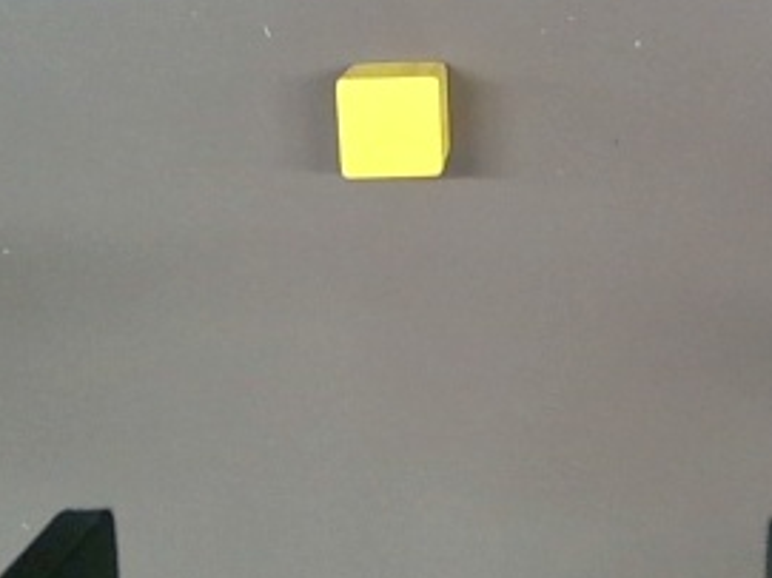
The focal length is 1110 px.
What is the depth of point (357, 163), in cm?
53.6
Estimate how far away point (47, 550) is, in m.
0.14
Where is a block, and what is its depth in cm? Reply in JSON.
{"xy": [388, 103], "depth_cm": 52.8}
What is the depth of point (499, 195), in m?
0.59
